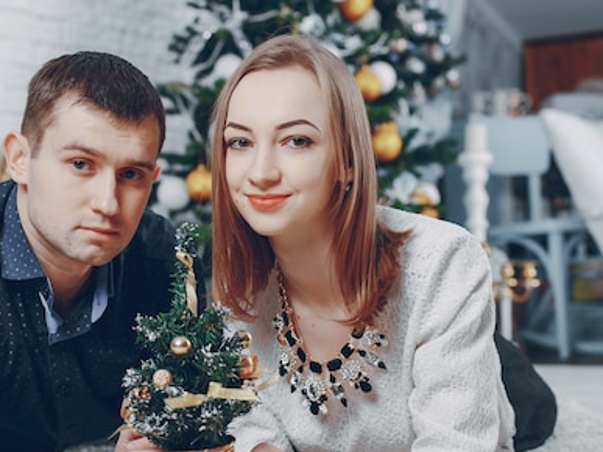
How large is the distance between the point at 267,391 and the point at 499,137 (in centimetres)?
326

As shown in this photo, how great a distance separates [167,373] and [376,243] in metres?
0.45

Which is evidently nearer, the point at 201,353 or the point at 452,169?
the point at 201,353

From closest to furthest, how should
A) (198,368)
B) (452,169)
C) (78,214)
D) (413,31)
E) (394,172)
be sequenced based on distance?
(198,368), (78,214), (394,172), (413,31), (452,169)

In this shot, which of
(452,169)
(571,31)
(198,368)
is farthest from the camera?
(571,31)

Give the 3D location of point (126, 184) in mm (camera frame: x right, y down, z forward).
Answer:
(-258, -61, 1464)

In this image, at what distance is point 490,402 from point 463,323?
12 cm

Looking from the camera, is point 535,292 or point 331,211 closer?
point 331,211

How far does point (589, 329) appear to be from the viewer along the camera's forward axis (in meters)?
5.07

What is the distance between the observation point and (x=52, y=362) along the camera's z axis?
1610 mm

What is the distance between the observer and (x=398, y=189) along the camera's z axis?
366 cm

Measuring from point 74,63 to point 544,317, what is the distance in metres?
3.91

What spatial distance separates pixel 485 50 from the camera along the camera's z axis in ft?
21.5

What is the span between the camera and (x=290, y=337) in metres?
1.57

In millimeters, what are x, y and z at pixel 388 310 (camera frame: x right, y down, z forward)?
(130, 127, 1509)

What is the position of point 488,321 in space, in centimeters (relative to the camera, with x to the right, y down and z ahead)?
(28, 14, 151)

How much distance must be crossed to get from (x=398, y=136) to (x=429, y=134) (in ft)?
1.70

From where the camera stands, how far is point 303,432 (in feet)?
5.15

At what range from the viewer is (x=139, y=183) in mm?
1483

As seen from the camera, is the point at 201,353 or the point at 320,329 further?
the point at 320,329

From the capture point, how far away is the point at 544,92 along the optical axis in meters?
7.53

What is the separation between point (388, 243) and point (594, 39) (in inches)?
251

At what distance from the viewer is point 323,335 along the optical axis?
155cm
